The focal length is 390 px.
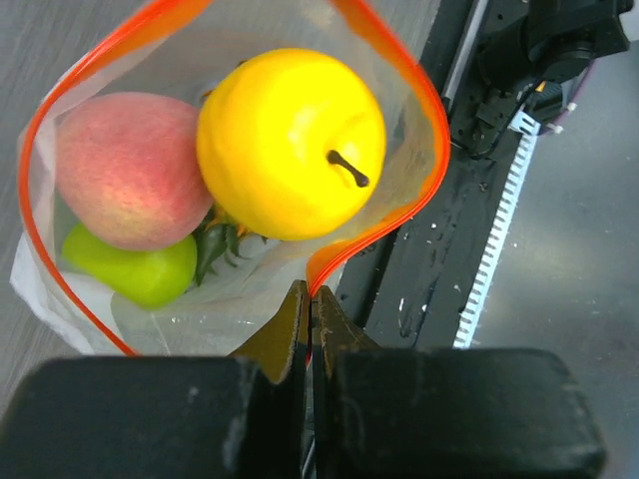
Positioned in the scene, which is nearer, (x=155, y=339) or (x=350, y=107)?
(x=350, y=107)

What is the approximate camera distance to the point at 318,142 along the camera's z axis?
0.14 meters

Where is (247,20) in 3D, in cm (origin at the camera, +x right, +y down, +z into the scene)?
(-6.6, -20.0, 35.2)

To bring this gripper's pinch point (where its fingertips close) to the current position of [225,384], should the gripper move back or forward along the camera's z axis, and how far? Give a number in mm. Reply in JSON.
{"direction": "back", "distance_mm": 117}

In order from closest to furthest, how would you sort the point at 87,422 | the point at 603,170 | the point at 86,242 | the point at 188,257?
the point at 87,422 < the point at 86,242 < the point at 188,257 < the point at 603,170

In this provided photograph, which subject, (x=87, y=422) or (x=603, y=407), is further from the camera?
(x=603, y=407)

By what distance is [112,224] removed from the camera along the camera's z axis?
0.549 ft

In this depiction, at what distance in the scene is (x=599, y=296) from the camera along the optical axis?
484mm

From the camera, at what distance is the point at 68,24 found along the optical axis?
31.0cm

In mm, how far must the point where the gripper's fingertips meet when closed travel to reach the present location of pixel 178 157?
84

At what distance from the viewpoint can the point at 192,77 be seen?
339 mm

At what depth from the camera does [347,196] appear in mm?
159

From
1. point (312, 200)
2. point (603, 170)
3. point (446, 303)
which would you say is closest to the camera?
point (312, 200)

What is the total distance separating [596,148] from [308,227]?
0.49 m

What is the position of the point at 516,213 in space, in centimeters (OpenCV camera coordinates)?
(22.4, -3.3, 44.4)

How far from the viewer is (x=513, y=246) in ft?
1.46

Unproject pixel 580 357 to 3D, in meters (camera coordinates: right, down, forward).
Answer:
(0.319, 0.142, 0.475)

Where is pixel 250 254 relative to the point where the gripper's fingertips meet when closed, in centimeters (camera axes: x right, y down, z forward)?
(-5.4, -0.7, 16.9)

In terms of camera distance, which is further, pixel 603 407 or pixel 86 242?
pixel 603 407

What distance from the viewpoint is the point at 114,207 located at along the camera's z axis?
163mm

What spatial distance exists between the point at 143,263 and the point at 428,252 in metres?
0.28

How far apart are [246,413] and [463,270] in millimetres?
420

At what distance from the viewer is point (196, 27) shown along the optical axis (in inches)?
13.32

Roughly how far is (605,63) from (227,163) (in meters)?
0.55

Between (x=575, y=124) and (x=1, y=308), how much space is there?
2.010 ft

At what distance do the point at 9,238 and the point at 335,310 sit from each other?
31.0 cm

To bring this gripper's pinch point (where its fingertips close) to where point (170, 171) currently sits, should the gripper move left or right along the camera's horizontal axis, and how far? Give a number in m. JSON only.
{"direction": "left", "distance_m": 0.062}
